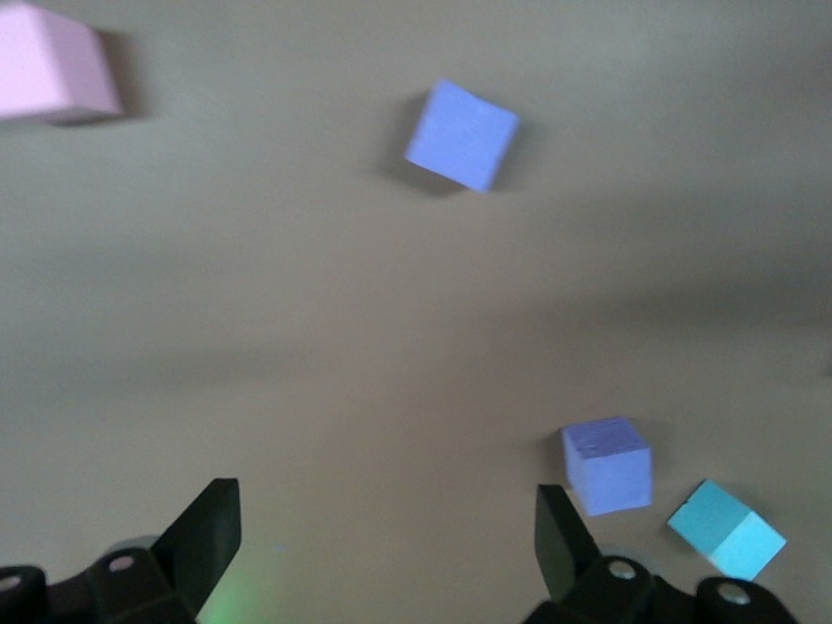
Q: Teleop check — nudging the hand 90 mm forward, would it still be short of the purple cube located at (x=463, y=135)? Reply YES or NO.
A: YES
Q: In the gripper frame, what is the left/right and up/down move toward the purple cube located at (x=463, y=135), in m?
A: Right by 0.040 m, then up by 0.171 m
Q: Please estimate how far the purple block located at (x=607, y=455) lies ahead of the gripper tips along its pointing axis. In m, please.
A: 0.270 m
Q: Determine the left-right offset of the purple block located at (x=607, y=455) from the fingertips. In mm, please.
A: Right by 174 mm
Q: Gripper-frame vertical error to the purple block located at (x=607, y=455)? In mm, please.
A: Down by 83 mm
